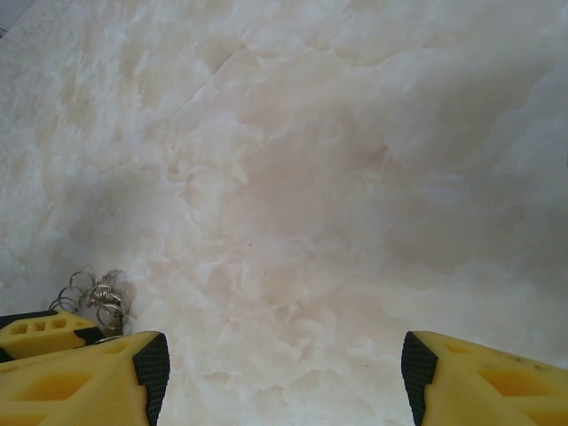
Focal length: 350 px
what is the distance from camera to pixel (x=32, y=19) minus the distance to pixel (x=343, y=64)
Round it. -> How much farther pixel (x=32, y=19) is than pixel (x=343, y=64) from the camera: 0.35 meters.
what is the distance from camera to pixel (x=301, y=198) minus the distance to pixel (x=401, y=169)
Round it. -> How much farther pixel (x=301, y=198) is than pixel (x=401, y=169) from the camera: 0.03 meters.
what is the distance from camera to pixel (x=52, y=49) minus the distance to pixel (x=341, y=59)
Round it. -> How much farther pixel (x=52, y=49) is than pixel (x=341, y=59) from the camera: 0.27 meters.
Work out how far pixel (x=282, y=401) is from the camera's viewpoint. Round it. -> The distance between the camera and pixel (x=282, y=401) comes out to 0.17 meters.
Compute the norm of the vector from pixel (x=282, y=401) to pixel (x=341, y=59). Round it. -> The distance of pixel (x=282, y=401) from pixel (x=341, y=59) is about 0.18 meters.
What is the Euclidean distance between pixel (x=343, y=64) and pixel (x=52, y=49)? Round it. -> Between pixel (x=343, y=64) and pixel (x=52, y=49), the distance is 0.46 meters.
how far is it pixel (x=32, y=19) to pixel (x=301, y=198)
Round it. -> The distance from pixel (x=32, y=19) to pixel (x=301, y=198) is 0.60 meters.
